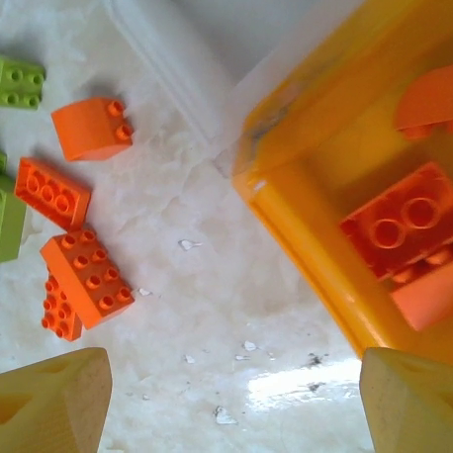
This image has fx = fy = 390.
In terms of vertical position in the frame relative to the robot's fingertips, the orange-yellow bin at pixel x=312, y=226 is further up.
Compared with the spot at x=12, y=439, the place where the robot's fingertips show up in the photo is higher.
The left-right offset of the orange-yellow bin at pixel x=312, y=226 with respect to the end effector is 33 mm to the right.
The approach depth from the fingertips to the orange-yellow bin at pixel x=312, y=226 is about 79 mm.
